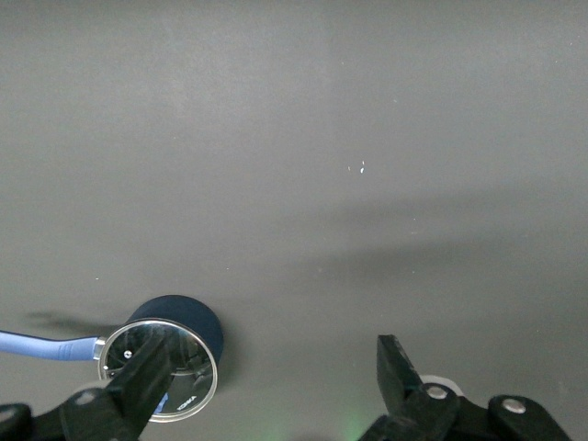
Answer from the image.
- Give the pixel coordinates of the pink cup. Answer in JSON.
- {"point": null}
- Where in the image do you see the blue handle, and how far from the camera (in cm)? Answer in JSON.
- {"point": [55, 348], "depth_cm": 52.6}
